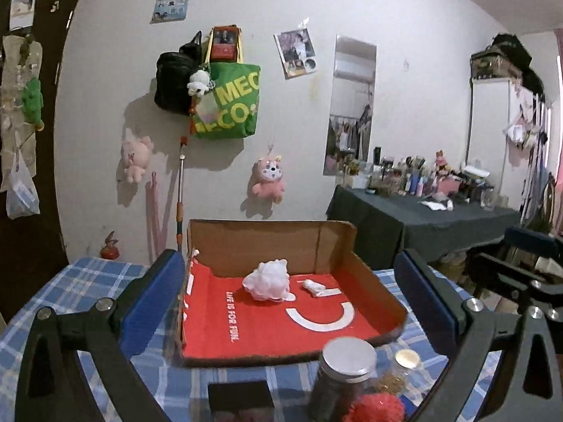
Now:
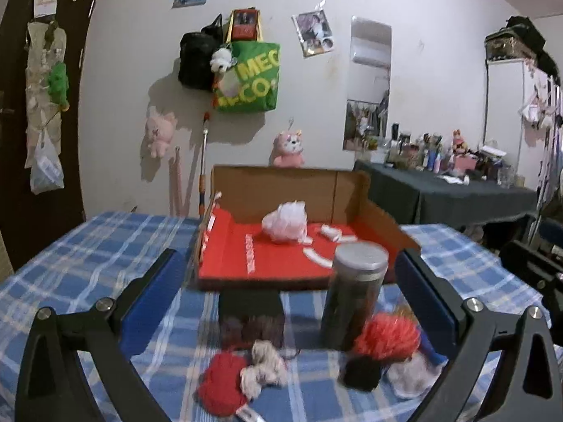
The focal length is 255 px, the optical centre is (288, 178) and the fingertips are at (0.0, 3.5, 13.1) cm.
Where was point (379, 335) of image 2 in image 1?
[365, 417]
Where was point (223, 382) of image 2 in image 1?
out of view
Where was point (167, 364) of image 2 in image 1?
out of view
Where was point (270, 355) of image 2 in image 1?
out of view
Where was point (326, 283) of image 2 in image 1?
[311, 357]
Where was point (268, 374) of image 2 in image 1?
out of view
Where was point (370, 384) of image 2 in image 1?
out of view
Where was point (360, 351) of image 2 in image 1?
out of view
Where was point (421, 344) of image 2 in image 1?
[405, 415]
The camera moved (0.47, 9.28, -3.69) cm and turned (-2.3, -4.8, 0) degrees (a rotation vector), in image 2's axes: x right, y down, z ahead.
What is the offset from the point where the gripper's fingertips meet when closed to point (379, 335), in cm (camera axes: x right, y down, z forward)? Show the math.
In image 1: (365, 417)
Lens distortion: too large to triangulate
Estimated depth ≈ 21.3 cm
Right of the camera ≈ 9.4 cm
Down from the camera ≈ 16.1 cm
Offset = (right, down, depth) - fingertips = (9.4, 16.1, 21.3) - (0.0, 3.5, 13.1) = (9.4, 12.6, 8.2) cm
Would closing now pinch that exact spot? no
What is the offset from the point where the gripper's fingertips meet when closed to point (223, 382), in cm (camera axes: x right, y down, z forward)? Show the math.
In image 1: out of view, so can't triangulate
Estimated depth ≈ 16.7 cm
Right of the camera ≈ -5.8 cm
Down from the camera ≈ 18.2 cm
Offset = (right, down, depth) - fingertips = (-5.8, 18.2, 16.7) - (0.0, 3.5, 13.1) = (-5.8, 14.7, 3.6) cm
Would closing now pinch that exact spot? no
